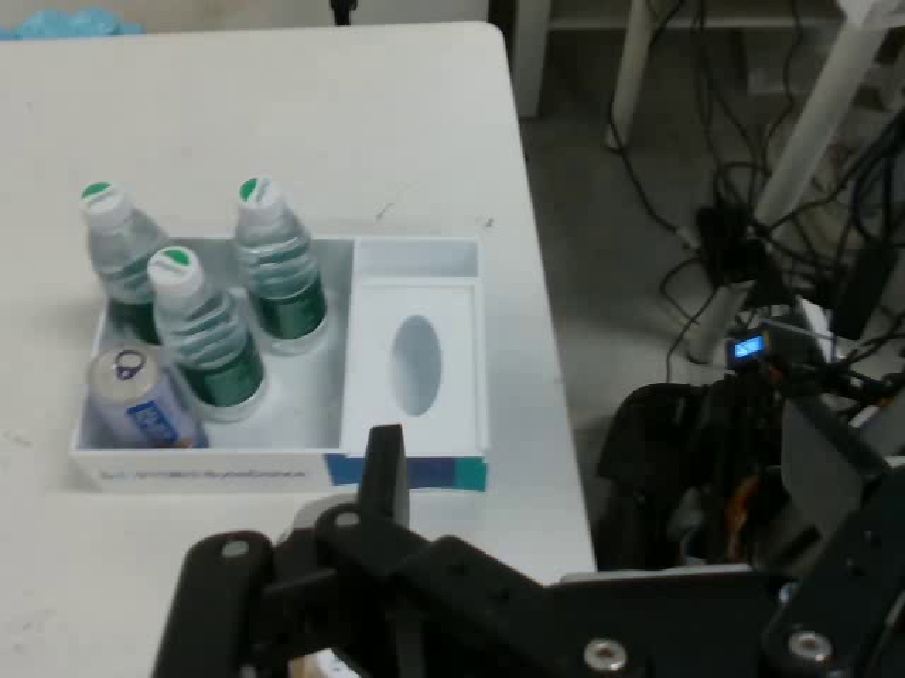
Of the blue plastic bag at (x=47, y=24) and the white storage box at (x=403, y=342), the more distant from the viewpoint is the blue plastic bag.
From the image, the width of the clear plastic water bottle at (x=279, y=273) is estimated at 56 millimetres.
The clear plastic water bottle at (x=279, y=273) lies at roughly 632 millimetres from the camera.
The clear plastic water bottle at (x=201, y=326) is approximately 58 millimetres in width.
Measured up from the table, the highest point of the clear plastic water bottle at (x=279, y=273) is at 196 millimetres.
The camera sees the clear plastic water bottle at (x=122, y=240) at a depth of 602 millimetres.
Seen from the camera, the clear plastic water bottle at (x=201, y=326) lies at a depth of 590 millimetres.
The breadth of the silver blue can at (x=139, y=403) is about 54 millimetres.
